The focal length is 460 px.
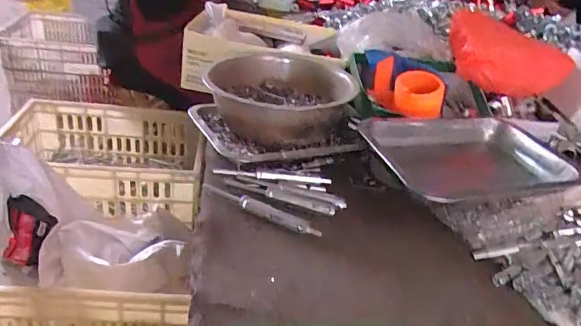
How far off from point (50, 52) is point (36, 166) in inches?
33.50

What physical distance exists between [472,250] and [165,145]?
1.087m

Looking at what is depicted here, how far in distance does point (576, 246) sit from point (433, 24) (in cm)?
73.5

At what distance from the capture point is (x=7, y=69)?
1676mm

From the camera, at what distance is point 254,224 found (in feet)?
1.750

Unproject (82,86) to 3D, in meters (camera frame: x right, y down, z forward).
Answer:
(-0.739, -0.274, 1.656)

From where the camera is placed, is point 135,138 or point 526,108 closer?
point 526,108

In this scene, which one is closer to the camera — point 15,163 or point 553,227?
point 553,227

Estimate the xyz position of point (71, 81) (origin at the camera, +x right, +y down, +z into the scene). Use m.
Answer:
(-0.780, -0.290, 1.659)

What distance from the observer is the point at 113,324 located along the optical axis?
2.821 feet

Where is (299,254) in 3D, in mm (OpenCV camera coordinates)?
(10, 99, 501)

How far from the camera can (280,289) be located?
458 mm

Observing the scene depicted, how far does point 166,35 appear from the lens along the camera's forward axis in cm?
129.6

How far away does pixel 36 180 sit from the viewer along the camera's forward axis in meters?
0.936

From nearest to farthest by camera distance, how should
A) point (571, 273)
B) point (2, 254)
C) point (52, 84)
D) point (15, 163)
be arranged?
point (571, 273) → point (15, 163) → point (2, 254) → point (52, 84)

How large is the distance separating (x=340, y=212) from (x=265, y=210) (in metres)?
0.093

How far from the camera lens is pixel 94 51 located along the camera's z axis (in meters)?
1.565

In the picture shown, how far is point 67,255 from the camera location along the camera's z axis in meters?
0.995

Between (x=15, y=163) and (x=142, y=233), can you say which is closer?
(x=15, y=163)

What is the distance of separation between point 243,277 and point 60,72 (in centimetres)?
148.3

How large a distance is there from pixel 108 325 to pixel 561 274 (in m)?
0.736

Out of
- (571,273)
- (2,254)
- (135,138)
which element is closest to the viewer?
(571,273)

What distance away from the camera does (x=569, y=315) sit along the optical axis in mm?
465
